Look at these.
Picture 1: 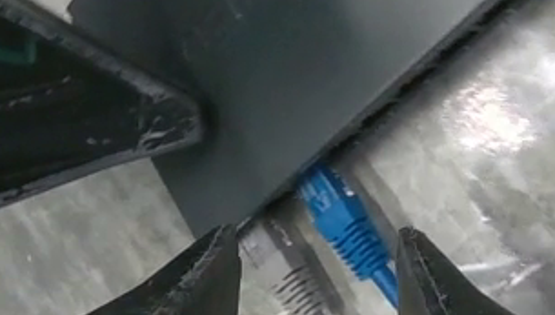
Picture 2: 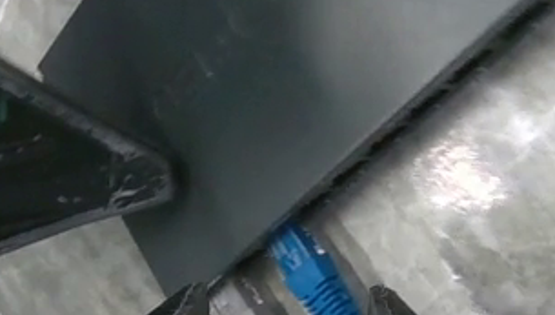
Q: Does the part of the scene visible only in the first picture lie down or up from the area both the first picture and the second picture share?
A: down
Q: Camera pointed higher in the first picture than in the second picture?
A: no
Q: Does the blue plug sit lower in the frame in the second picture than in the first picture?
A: yes
